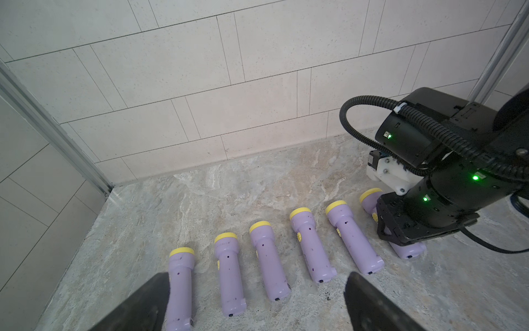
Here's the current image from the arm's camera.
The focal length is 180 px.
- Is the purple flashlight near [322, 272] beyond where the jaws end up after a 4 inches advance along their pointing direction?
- Yes
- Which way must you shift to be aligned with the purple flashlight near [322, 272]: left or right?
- Right
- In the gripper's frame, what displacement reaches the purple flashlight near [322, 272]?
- 4.0 inches to the right, 6.7 inches down, 5.1 inches forward
